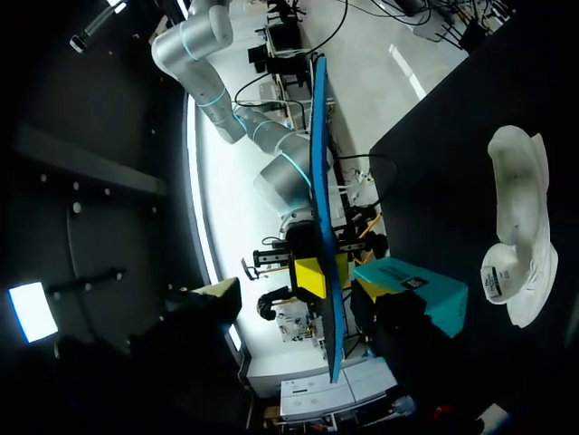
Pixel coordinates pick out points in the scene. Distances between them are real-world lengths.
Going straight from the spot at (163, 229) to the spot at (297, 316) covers 9.0 feet.
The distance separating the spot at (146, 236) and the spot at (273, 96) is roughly 10.8 feet.
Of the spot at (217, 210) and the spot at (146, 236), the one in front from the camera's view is the spot at (146, 236).
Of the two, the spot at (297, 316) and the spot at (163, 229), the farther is the spot at (297, 316).
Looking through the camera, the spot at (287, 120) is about 9.4 feet away.
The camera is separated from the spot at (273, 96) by 10.2 feet.
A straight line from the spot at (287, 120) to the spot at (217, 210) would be 6.2 feet long.
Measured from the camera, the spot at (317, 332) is 9.9 feet away.
